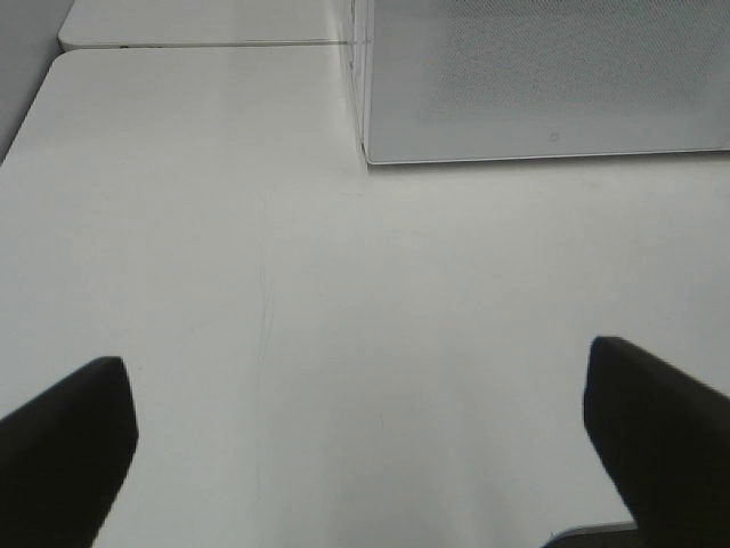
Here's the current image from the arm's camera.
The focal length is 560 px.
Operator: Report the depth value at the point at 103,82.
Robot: The point at 103,82 sits about 65.0 centimetres away.
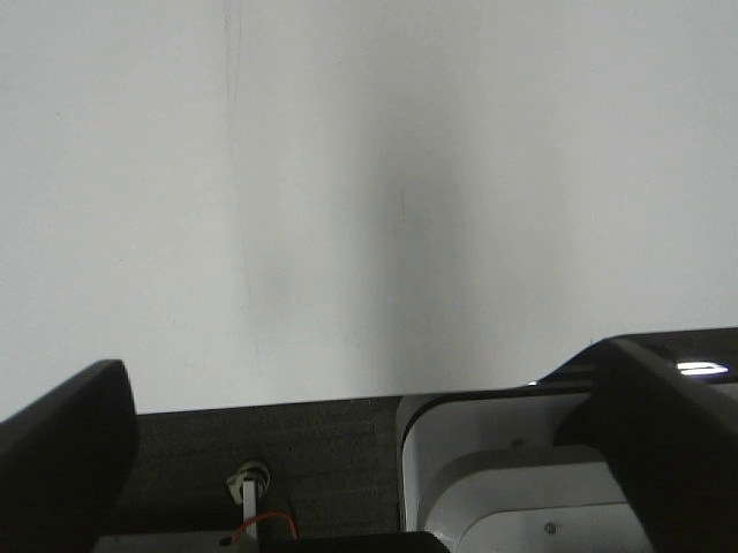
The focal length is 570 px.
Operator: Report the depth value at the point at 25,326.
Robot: The point at 25,326 sits about 27.5 centimetres away.
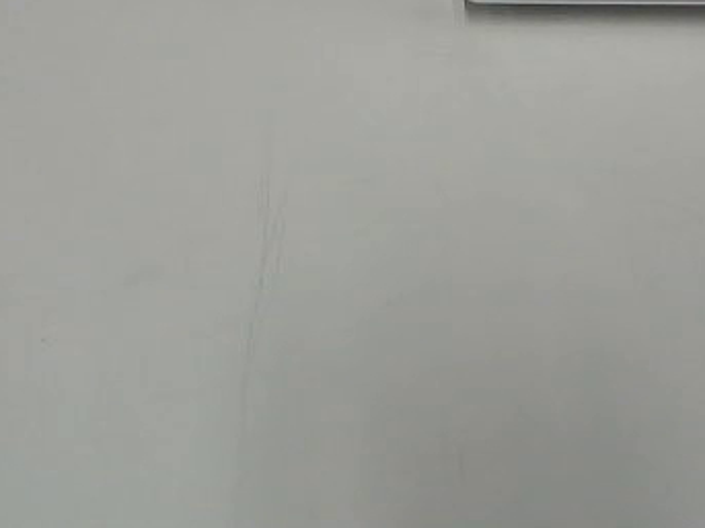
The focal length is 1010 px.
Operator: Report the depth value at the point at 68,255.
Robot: The point at 68,255 sits about 44.1 centimetres away.
